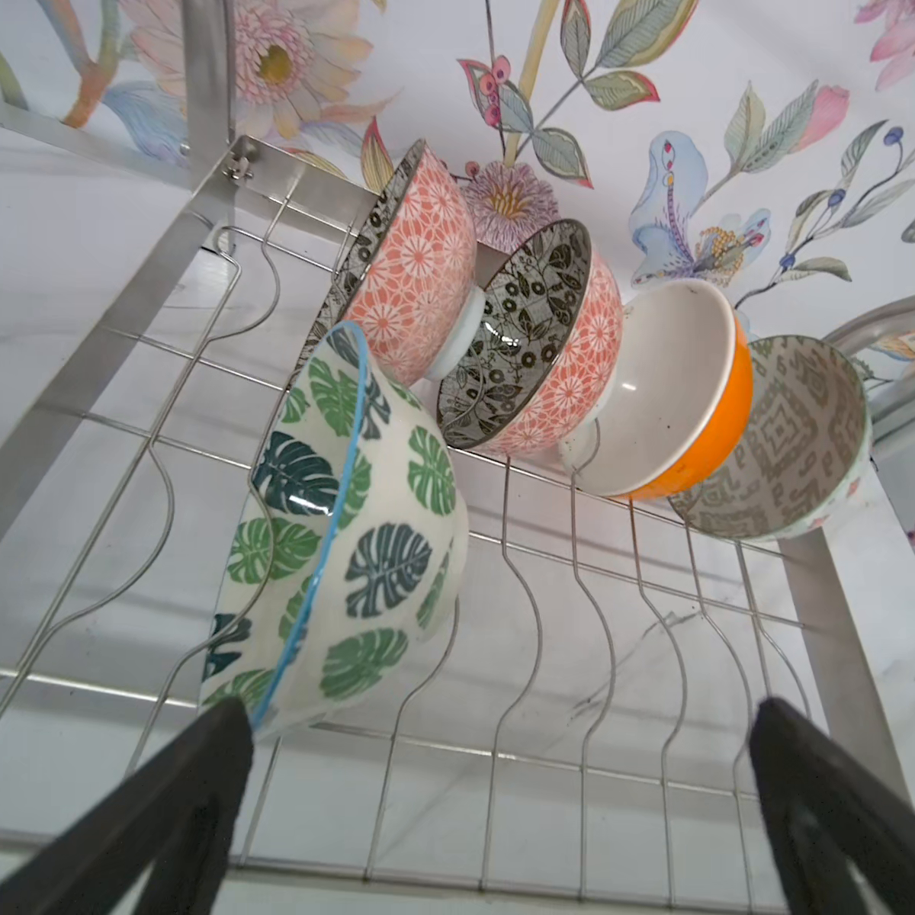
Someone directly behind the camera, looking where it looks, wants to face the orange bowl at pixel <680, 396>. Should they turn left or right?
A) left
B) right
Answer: B
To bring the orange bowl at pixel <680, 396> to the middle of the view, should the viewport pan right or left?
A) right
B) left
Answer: A
